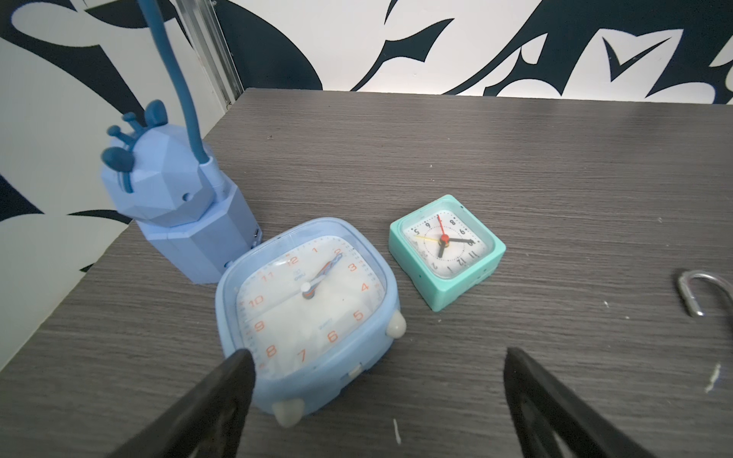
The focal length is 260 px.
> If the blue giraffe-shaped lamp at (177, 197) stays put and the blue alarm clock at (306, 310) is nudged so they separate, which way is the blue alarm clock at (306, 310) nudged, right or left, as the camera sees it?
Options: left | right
right
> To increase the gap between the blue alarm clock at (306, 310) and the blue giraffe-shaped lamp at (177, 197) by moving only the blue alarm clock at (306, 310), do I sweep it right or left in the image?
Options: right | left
right
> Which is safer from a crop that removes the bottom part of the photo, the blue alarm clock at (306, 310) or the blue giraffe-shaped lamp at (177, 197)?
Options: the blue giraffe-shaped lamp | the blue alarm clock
the blue giraffe-shaped lamp
